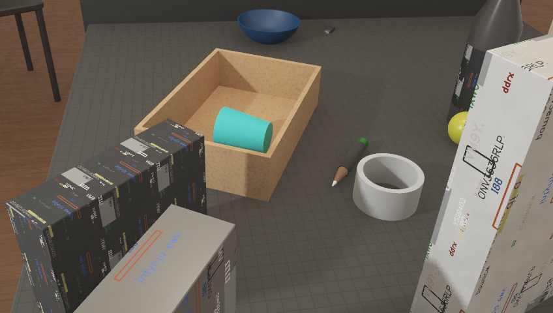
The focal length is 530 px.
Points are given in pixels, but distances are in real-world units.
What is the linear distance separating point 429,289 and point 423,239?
16.4 centimetres

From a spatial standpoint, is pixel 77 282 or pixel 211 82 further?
pixel 211 82

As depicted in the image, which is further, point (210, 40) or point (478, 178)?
point (210, 40)

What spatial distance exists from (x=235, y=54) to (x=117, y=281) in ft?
2.17

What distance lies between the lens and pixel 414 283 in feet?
2.08

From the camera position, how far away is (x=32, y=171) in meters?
2.00

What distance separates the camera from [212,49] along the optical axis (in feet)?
3.80

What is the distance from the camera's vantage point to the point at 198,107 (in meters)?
0.94

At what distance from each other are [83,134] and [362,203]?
46.1 centimetres

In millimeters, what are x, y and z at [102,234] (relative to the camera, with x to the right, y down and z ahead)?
(-171, 76, 520)

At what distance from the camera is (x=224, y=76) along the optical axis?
1.00 meters

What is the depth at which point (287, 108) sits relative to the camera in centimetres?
95.5

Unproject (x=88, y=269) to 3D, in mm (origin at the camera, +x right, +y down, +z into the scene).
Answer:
(-185, 111, 523)

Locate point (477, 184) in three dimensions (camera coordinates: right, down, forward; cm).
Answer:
(16.8, 2.4, 44.6)

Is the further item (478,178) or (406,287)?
(406,287)

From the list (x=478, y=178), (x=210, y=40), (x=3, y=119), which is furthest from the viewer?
(x=3, y=119)

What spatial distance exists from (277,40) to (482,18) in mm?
466

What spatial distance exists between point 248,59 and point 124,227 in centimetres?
50.0

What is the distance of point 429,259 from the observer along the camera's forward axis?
1.721 ft

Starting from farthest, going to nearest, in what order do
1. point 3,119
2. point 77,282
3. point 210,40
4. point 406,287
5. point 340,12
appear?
point 3,119
point 340,12
point 210,40
point 406,287
point 77,282

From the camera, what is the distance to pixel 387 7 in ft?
4.46

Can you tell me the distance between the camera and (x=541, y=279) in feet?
1.88

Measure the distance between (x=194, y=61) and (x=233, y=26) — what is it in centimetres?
21.5
